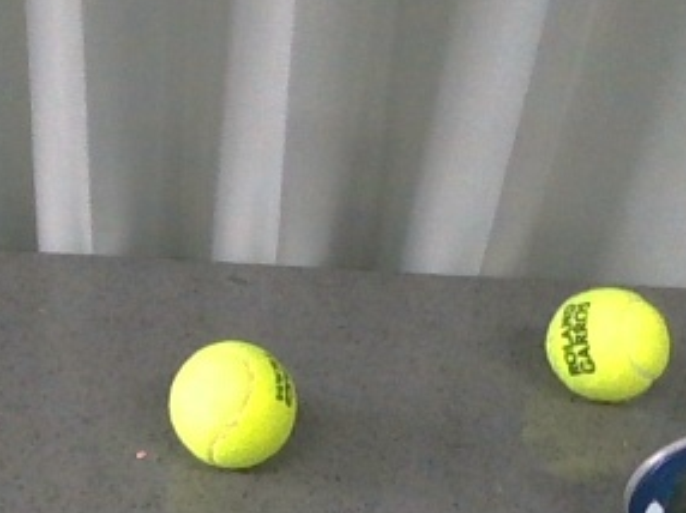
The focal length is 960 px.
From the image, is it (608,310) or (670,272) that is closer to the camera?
(608,310)

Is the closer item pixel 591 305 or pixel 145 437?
pixel 145 437

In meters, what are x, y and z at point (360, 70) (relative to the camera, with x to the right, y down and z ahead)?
(0.010, -0.125, 0.665)

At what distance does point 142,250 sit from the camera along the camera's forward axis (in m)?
0.72

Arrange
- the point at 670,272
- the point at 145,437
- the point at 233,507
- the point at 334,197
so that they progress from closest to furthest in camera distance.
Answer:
1. the point at 233,507
2. the point at 145,437
3. the point at 334,197
4. the point at 670,272

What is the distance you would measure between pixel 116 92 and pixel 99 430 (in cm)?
24.2

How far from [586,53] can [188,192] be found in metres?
0.29

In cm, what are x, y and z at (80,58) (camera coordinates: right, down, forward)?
(-17.1, -13.0, 61.2)

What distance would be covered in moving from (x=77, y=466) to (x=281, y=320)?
0.20 metres

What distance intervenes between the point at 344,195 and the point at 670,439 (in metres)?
0.27

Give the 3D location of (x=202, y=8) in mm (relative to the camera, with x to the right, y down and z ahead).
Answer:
(-93, -164, 634)

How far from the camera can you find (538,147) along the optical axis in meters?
0.70

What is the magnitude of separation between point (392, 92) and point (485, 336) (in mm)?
180

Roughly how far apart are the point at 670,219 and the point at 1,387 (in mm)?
498

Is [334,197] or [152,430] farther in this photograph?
[334,197]

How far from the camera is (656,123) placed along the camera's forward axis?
72.6cm

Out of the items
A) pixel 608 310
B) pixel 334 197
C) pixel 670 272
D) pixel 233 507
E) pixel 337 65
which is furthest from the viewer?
pixel 670 272

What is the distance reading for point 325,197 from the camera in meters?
0.70

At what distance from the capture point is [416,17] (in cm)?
66.1

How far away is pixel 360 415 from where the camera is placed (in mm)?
569

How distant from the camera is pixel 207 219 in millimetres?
712

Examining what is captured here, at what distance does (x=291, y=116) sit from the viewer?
0.66 metres

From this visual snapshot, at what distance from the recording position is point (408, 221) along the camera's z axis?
734 mm
